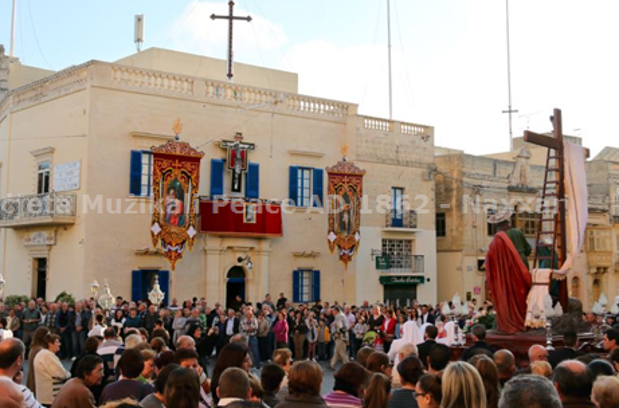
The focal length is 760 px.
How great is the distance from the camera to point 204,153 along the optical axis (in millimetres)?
27448

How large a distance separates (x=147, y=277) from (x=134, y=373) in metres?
20.3

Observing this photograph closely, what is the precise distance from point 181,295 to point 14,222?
636cm

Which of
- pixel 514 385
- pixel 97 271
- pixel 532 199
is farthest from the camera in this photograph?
pixel 532 199

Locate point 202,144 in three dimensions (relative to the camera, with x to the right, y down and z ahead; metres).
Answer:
(-3.86, -2.15, 27.51)

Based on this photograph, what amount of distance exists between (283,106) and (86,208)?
8.82 meters

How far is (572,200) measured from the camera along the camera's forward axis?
1276cm

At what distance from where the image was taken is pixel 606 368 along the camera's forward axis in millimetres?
6022

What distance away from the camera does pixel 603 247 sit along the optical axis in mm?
43055

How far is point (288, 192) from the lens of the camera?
29716 millimetres

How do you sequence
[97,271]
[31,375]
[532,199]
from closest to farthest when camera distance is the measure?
[31,375]
[97,271]
[532,199]

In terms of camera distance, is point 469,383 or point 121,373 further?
point 121,373

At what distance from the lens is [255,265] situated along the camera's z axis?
28474 mm

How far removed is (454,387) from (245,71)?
95.5 ft

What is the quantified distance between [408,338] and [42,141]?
17.8 m

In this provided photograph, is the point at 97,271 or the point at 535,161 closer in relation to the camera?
the point at 97,271

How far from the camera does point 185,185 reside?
2587 centimetres

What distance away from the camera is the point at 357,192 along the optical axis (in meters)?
29.8

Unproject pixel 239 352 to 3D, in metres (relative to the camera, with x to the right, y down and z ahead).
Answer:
(-0.55, 1.18, 6.12)

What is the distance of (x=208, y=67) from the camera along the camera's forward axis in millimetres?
31786

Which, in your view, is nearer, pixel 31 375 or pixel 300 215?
pixel 31 375

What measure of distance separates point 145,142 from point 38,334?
61.7 feet

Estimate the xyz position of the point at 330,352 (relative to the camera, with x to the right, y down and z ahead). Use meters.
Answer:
(0.66, 4.54, 23.48)
